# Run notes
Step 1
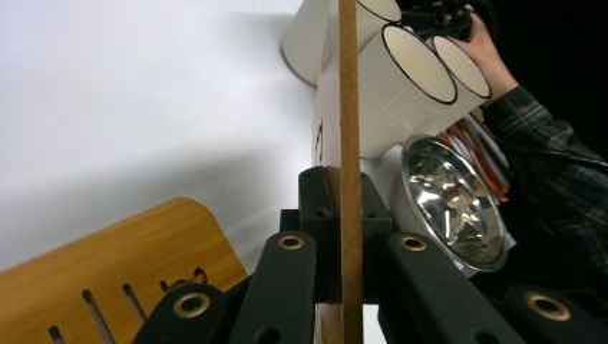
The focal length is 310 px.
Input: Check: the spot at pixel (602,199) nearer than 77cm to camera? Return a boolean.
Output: True
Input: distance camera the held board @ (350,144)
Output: About 7.7cm
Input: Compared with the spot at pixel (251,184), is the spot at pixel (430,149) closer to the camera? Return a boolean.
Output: False
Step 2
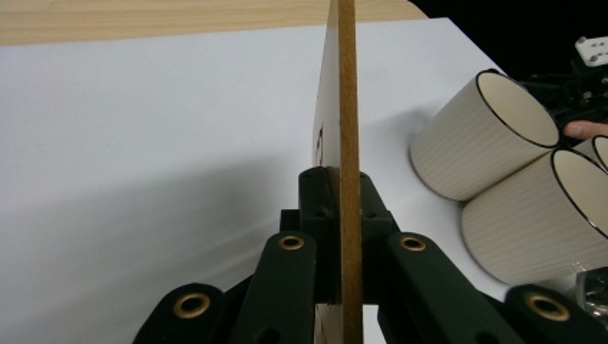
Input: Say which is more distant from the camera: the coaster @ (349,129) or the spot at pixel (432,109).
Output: The spot at pixel (432,109)
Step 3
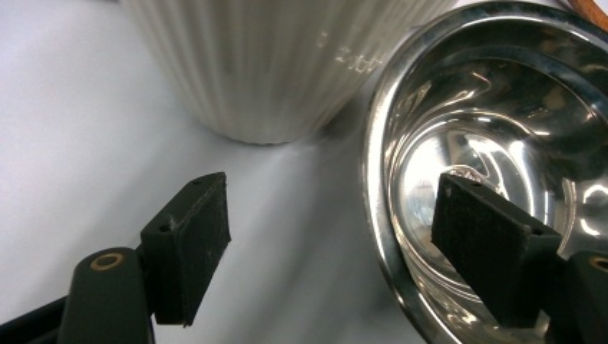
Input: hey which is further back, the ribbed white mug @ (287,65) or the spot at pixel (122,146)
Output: The spot at pixel (122,146)
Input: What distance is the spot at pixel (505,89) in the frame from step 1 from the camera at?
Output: About 40.8cm
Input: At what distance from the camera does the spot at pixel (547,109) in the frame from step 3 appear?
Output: About 13.1cm
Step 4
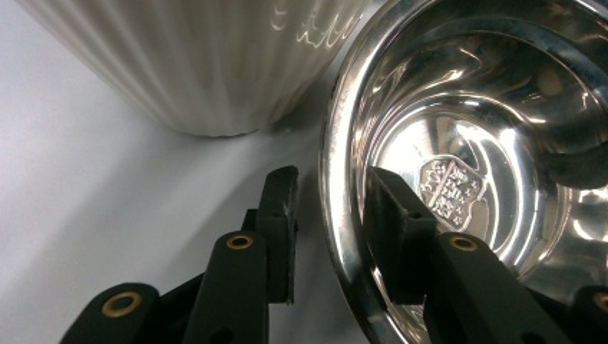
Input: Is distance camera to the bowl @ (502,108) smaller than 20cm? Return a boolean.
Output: True
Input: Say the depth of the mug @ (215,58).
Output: About 5.3cm
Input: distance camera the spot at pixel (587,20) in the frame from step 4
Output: About 9.8cm
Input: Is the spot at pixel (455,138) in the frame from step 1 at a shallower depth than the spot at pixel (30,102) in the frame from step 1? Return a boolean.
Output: False
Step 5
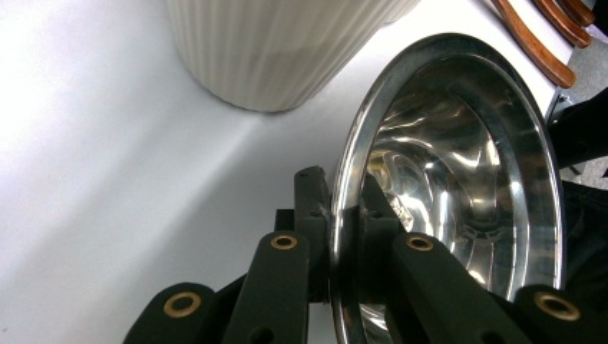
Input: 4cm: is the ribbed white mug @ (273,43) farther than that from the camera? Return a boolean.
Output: True
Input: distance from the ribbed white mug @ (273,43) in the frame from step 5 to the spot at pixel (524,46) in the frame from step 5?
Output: About 22.2cm
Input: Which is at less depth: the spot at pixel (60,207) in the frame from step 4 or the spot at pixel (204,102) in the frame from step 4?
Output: The spot at pixel (204,102) in the frame from step 4
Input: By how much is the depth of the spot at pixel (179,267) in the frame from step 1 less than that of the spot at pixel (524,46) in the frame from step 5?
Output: 5.8cm
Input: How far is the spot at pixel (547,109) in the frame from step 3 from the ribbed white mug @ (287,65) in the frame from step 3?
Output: About 12.5cm
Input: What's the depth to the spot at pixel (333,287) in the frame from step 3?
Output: About 12.7cm
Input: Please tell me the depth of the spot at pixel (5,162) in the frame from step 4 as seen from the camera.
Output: About 10.0cm
